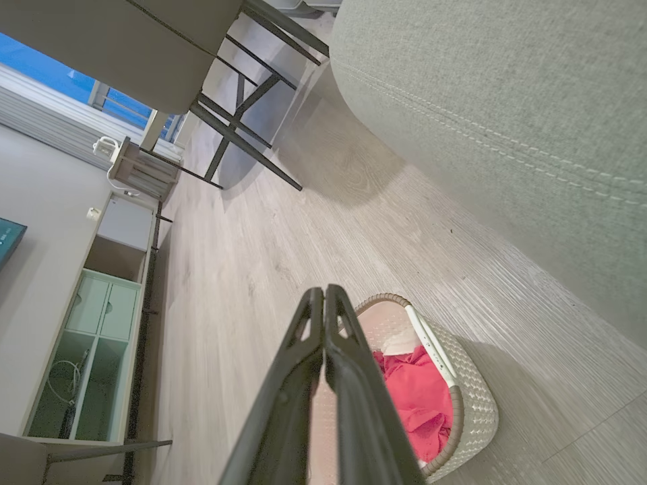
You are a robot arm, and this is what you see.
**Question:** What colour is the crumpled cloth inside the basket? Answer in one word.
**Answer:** Red

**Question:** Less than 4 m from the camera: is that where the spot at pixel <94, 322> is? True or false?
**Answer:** true

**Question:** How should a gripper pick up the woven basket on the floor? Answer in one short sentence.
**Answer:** Grip it firmly by the rim or handle and lift it slowly, keeping it level.

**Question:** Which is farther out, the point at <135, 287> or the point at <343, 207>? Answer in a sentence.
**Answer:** Seen from the camera, of the point at <135, 287> and the point at <343, 207> the further one is the point at <135, 287>.

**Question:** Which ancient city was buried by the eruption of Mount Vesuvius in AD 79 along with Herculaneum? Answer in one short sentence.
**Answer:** Pompeii was buried along with Herculaneum.

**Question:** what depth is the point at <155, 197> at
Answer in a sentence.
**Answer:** In this image, the depth of the point at <155, 197> is roughly 3.10 m.

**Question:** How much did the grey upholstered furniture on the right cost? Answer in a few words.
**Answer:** Can't tell from the photo.

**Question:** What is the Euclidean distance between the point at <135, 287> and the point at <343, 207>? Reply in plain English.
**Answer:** Straight-line distance, the point at <135, 287> to the point at <343, 207>: 1.58 m.

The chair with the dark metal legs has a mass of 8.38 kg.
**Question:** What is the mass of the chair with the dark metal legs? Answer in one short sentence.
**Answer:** The chair has a mass of 8.38 kg.

